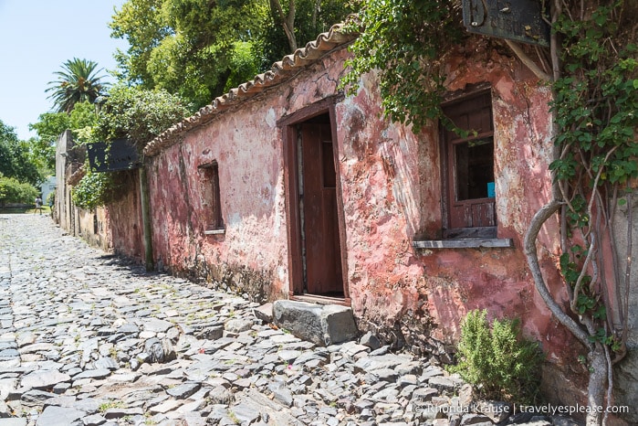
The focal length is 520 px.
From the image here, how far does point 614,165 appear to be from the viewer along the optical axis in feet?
9.80

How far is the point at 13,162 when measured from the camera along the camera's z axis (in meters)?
47.0

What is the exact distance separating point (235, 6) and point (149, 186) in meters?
5.38

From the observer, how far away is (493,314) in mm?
3840

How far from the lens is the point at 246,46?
16688 mm

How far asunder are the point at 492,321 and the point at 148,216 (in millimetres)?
9885

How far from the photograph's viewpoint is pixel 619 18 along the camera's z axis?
3055 millimetres

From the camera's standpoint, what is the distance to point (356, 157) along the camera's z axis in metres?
5.24

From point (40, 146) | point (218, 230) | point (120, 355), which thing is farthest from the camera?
point (40, 146)

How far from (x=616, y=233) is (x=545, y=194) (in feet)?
1.69

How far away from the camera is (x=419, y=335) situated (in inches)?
178

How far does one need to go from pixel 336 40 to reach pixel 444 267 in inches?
96.3

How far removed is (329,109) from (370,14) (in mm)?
1652

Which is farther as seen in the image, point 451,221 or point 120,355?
point 120,355

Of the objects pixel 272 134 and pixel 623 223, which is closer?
pixel 623 223

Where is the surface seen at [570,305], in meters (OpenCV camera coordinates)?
(1.58, 0.58, 3.29)

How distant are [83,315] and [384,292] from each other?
14.8 ft

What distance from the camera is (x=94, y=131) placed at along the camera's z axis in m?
12.6

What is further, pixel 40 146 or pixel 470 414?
pixel 40 146

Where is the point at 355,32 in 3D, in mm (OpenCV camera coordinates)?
(341, -1685, 4875)

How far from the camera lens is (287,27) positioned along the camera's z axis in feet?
48.3

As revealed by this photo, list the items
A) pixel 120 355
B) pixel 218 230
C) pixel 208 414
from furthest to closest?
pixel 218 230 > pixel 120 355 > pixel 208 414

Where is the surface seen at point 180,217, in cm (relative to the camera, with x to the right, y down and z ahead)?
(-274, 8, 1032)
